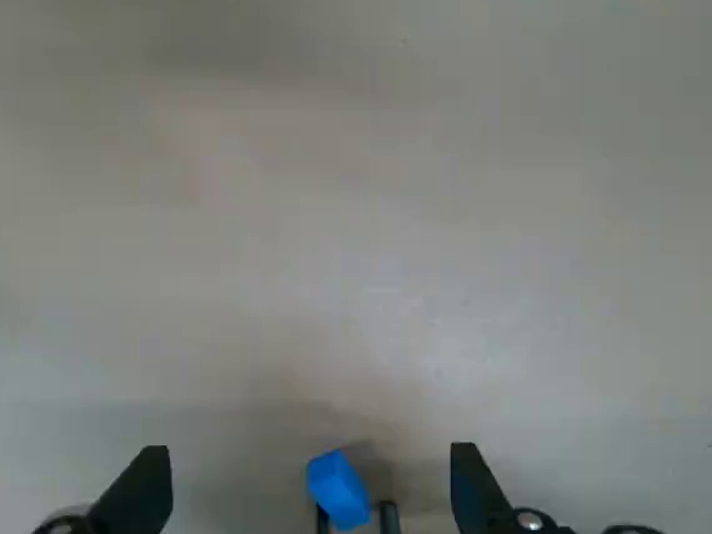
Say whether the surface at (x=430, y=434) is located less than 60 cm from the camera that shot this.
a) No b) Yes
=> b) Yes
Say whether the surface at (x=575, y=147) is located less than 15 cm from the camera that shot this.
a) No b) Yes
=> a) No
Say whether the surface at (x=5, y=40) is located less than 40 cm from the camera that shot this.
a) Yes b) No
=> a) Yes
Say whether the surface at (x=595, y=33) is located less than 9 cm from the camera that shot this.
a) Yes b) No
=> b) No
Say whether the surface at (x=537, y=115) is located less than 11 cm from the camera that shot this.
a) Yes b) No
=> b) No
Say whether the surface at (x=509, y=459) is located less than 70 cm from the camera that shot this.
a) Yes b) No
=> a) Yes
